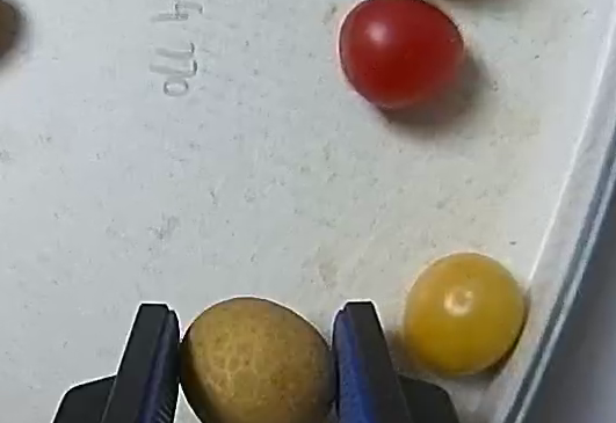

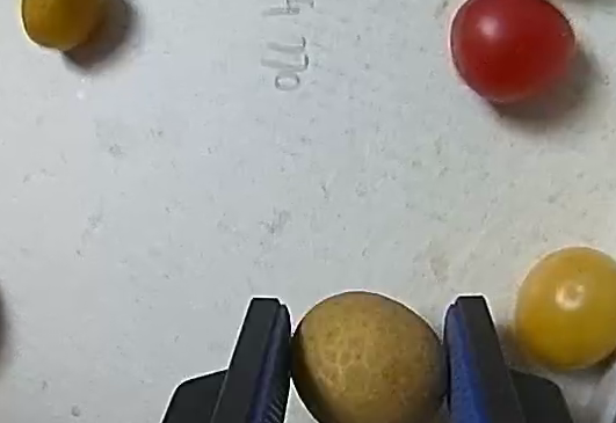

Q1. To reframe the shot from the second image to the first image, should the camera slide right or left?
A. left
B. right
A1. B

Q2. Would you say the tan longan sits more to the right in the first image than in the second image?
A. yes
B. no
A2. B

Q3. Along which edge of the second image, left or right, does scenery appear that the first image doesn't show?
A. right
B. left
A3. B

